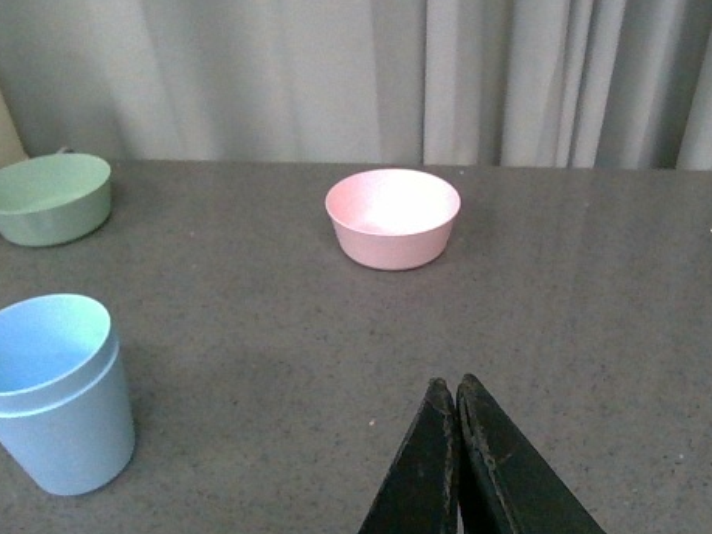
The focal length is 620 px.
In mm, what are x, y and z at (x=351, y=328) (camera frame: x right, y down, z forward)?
(-3, 47, 475)

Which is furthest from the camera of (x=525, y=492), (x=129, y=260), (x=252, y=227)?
(x=252, y=227)

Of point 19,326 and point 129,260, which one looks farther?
point 129,260

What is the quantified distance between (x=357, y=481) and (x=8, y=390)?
20.2 cm

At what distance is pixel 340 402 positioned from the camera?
41.3 centimetres

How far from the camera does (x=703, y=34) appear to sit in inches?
24.77

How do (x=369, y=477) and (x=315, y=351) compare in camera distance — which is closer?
(x=369, y=477)

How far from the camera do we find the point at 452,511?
7.1cm

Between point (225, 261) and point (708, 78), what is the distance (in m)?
0.540

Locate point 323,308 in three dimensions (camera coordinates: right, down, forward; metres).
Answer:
(-0.025, 0.033, 0.499)

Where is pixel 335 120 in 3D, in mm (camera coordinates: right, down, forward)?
(-22, -166, 699)

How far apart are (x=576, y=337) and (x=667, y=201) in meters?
0.264

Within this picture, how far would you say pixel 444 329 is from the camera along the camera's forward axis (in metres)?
0.468

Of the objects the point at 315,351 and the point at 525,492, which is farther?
the point at 315,351

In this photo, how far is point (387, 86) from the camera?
66.2 cm

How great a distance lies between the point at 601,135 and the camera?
0.685 metres

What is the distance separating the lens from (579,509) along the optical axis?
69mm

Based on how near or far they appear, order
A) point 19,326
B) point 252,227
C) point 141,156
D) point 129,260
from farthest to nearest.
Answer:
1. point 141,156
2. point 252,227
3. point 129,260
4. point 19,326

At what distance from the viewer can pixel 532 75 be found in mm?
632

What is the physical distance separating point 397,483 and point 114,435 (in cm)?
32.4

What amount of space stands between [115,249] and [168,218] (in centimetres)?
6.6

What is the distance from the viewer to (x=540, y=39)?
606 mm

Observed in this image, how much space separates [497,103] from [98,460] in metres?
0.533
